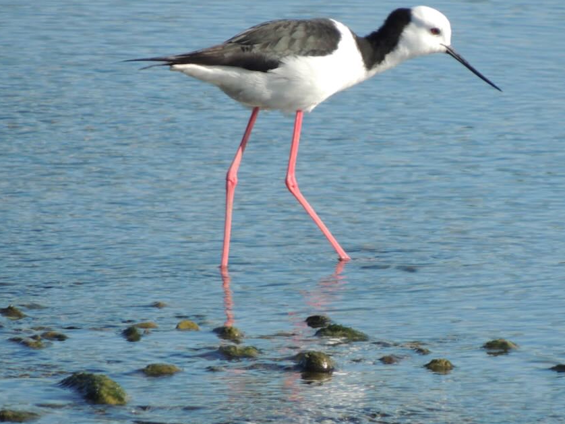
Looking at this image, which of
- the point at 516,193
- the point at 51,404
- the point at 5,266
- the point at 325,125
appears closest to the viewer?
the point at 51,404

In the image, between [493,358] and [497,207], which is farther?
[497,207]

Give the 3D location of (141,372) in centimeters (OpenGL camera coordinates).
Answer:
(-66, -75, -1352)

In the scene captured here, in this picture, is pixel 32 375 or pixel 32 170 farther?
pixel 32 170

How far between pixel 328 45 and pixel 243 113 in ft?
22.5

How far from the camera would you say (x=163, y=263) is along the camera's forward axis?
56.6 ft

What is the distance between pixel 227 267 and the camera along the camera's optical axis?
17241 mm

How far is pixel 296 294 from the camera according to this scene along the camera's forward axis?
16.3 m

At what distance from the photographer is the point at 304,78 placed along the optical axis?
17.8m

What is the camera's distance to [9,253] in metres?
17.4

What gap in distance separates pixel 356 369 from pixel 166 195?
6.39m

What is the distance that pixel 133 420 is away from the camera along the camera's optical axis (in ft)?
40.6

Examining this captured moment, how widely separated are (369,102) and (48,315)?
10534 millimetres

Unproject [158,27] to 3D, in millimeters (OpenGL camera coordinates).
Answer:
(-1281, 1906, -30117)

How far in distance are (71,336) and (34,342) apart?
0.40 m

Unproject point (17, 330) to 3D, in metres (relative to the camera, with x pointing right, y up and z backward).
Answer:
(-1.34, -0.60, -14.69)

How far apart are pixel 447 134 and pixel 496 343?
8.70 meters

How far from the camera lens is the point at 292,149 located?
19.2m

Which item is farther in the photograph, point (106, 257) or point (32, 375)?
point (106, 257)

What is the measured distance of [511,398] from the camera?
42.6ft

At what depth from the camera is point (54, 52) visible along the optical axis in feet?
93.2

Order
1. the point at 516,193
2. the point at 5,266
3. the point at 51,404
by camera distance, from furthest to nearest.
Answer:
the point at 516,193 > the point at 5,266 > the point at 51,404

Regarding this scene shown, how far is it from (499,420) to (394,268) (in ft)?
15.5
